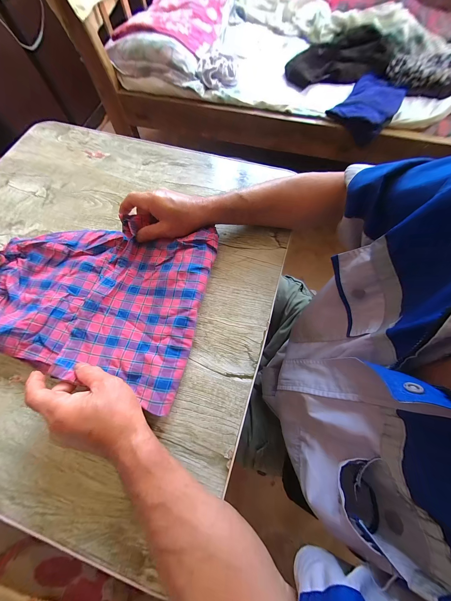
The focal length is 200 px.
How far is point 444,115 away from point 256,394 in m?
1.17

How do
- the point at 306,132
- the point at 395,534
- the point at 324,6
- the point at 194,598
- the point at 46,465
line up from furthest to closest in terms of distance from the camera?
the point at 324,6 → the point at 306,132 → the point at 46,465 → the point at 395,534 → the point at 194,598

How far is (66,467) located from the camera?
253mm

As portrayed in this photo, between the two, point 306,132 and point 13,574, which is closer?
point 13,574

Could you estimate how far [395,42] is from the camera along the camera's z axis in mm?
801

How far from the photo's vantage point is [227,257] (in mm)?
359

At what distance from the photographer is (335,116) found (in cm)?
71.8

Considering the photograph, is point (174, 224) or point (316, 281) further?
point (316, 281)

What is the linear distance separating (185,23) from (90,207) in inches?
40.08

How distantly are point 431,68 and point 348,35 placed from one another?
1.353 ft

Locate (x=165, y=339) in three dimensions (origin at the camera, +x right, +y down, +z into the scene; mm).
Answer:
(-85, 56, 283)

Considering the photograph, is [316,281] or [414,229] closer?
[414,229]

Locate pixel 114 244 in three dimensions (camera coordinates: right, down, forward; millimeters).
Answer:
(-197, -100, 354)

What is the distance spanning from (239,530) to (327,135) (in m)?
1.09

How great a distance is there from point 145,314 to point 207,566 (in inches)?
10.70

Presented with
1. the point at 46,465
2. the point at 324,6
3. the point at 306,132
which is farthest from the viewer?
the point at 324,6

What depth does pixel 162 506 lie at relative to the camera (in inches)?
7.48

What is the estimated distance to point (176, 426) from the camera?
269 mm

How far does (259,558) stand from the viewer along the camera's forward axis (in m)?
0.20

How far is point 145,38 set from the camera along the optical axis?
29.58 inches

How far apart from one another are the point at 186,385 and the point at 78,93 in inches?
76.69

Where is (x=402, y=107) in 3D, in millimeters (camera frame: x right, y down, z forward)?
(643, -704, 729)

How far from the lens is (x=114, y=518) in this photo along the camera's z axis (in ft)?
0.77
